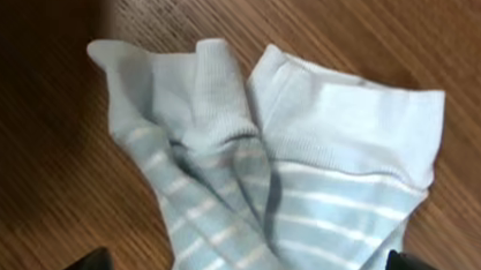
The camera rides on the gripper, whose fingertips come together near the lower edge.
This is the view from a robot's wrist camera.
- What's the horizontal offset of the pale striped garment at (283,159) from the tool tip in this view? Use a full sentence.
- The horizontal offset in the image from the tool tip to the pale striped garment at (283,159) is 0.9 cm to the right.
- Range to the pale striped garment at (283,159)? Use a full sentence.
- Looking through the camera, the pale striped garment at (283,159) is about 14.0 cm away.
